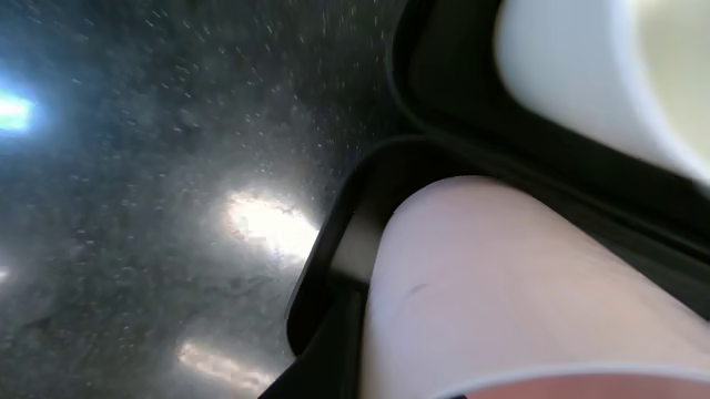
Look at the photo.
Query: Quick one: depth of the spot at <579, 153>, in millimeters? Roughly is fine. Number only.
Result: 137
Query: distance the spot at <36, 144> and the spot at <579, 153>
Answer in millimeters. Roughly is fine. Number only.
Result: 215
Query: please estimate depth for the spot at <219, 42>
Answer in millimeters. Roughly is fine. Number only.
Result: 132
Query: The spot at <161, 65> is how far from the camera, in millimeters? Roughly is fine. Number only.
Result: 135
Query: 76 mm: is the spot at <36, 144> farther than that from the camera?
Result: yes
